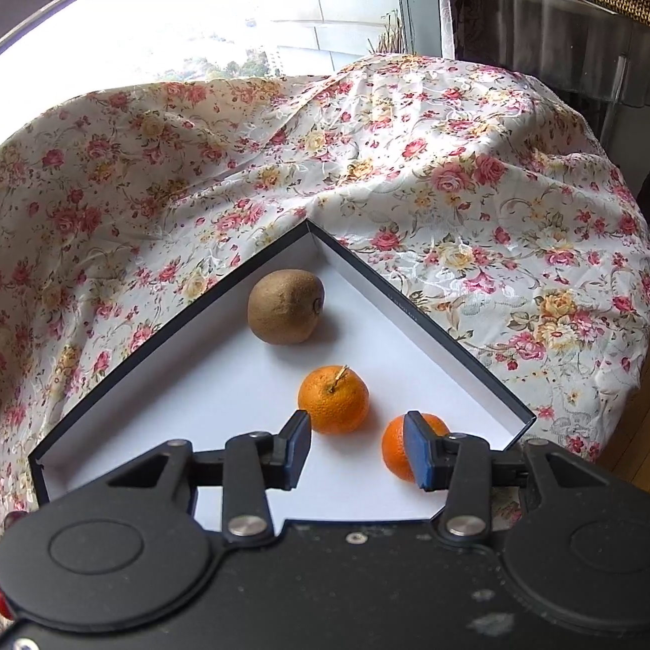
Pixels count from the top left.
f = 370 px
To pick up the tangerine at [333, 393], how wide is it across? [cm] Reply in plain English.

The tangerine at [333, 393] is roughly 4.3 cm across.

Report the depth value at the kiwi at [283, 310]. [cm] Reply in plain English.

The camera sees the kiwi at [283, 310] at a depth of 23.6 cm.

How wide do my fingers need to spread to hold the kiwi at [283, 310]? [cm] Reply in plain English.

The kiwi at [283, 310] measures 5.2 cm across.

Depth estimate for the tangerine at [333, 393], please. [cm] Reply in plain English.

Judging by eye, the tangerine at [333, 393] is 21.0 cm from the camera.

